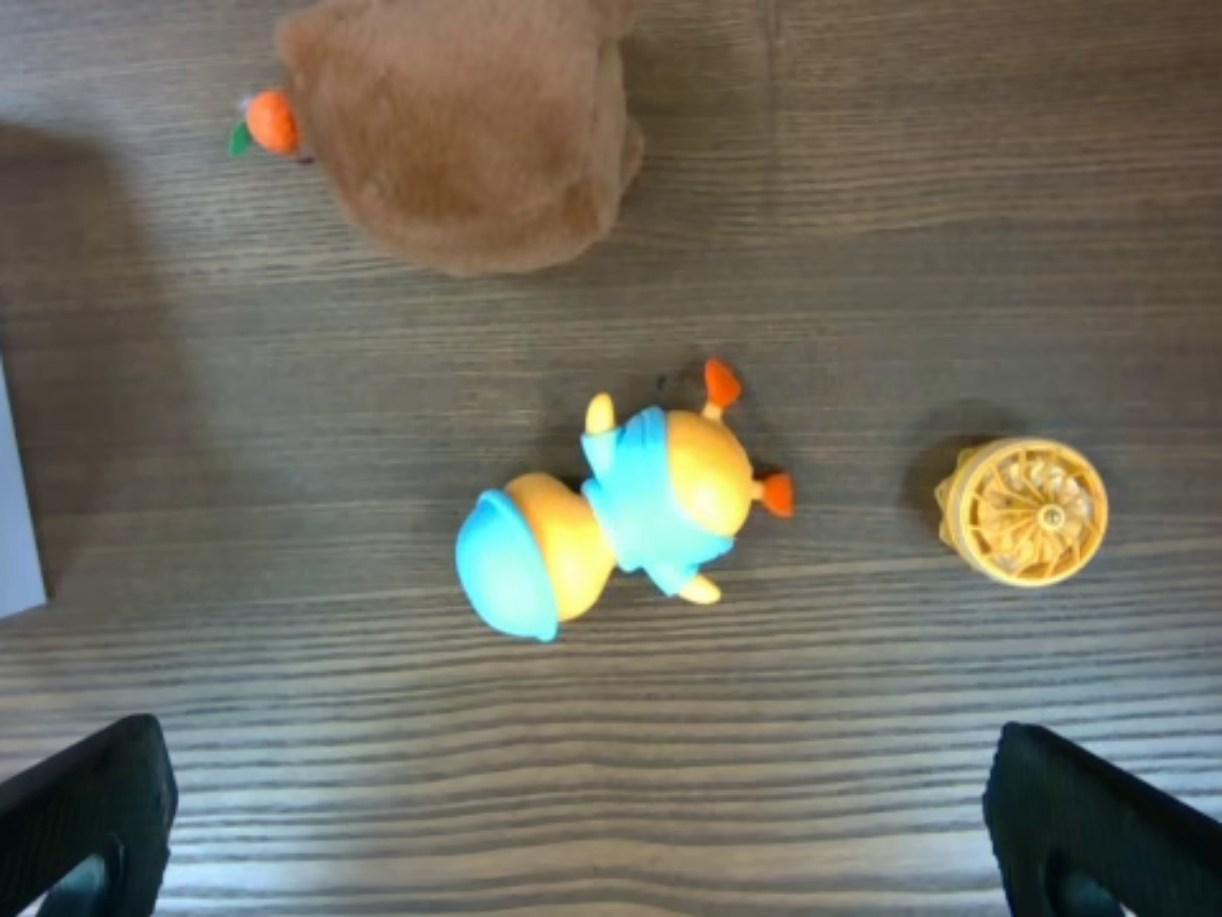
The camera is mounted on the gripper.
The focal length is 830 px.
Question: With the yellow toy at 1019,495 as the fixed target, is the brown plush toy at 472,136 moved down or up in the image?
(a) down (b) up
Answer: a

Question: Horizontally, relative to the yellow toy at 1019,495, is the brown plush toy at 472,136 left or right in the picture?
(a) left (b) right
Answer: a

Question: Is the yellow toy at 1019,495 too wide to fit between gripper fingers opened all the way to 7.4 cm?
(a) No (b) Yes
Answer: a

